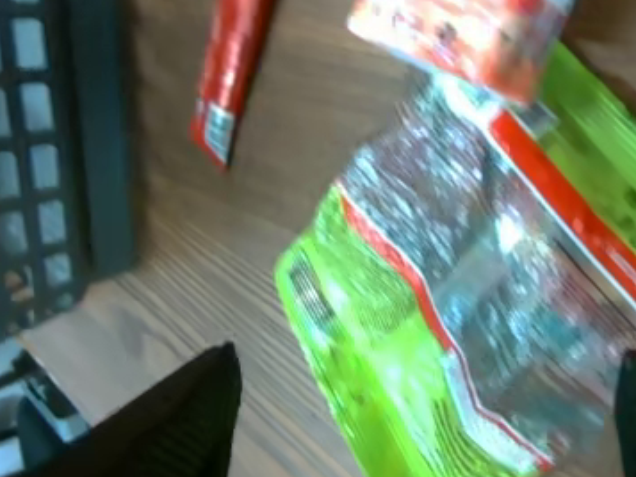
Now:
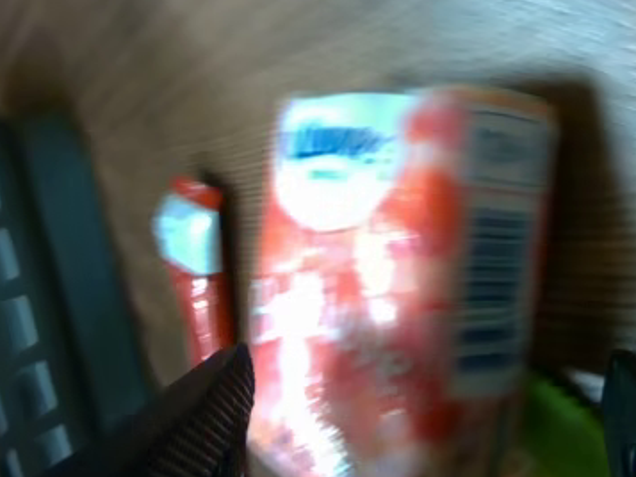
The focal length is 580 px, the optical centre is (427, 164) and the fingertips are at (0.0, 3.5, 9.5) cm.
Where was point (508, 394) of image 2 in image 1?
[563, 14]
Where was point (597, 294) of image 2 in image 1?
out of view
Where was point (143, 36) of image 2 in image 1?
out of view
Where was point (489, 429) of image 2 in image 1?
[549, 27]
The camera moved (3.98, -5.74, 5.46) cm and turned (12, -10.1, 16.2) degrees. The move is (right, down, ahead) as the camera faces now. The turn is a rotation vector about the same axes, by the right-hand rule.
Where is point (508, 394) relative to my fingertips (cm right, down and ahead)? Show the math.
In image 1: (563, 14)
Lens distortion: small
Without the rotation = (563, 14) rotated by (-12, 10.1, -16.2) degrees = (636, 86)
Parallax in y = 86 - 394 = -308 px
Pixels from centre = 86 - 164 = -78 px
Depth = (focal length * move down - pixels from centre * move ahead) / parallax = (580 * (-5.74) - (-78) * 5.46) / (-308) = (-3329.2 - (-425.88)) / (-308) = -2903.32 / (-308) = 9.4 cm
Right of the camera = (x - centre x) * depth / focal length = (508 - 427) * 9.4 / 580 = 1.3 cm
Down from the camera = (y - centre y) * depth / focal length = (394 - 164) * 9.4 / 580 = 3.7 cm
Offset = (right, down, depth) - fingertips = (1.3, 3.7, 9.4) - (0.0, 3.5, 9.5) = (1.3, 0.2, -0.1) cm
Between the fingers? yes
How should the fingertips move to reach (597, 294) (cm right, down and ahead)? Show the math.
In image 1: out of view, so can't triangulate
Estimated depth ≈ 10.5 cm
Right of the camera = (x - centre x) * depth / focal length = (597 - 427) * 10.5 / 580 = 3.1 cm
Down from the camera = (y - centre y) * depth / focal length = (294 - 164) * 10.5 / 580 = 2.4 cm
Offset = (right, down, depth) - fingertips = (3.1, 2.4, 10.5) - (0.0, 3.5, 9.5) = (3.1, -1.1, 1.0) cm
Between the fingers? maybe
